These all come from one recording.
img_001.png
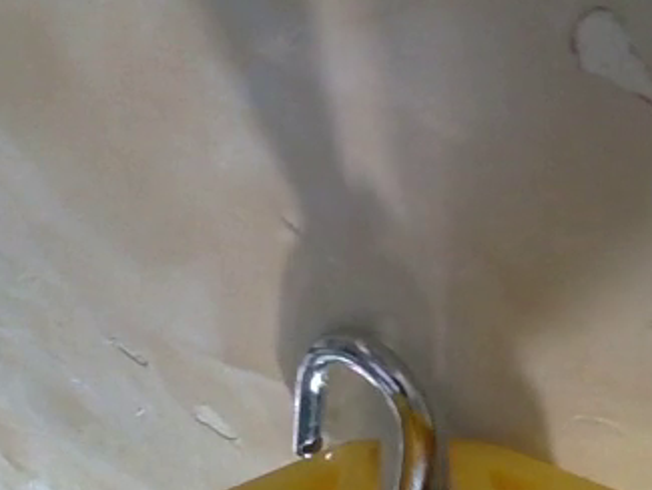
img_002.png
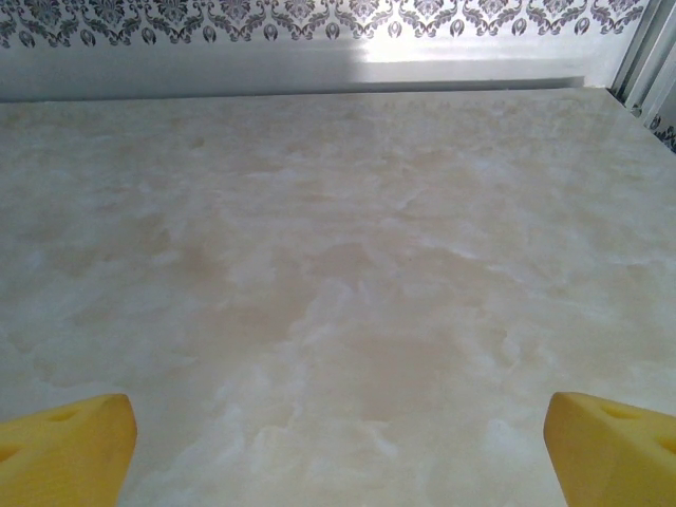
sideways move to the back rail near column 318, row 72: left 19 mm
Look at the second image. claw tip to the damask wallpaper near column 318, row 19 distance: 398 mm
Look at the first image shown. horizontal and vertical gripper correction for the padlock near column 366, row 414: left 6 mm / up 2 mm
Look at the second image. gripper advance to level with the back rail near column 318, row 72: 396 mm
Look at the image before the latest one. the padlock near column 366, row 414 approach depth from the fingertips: 9 mm
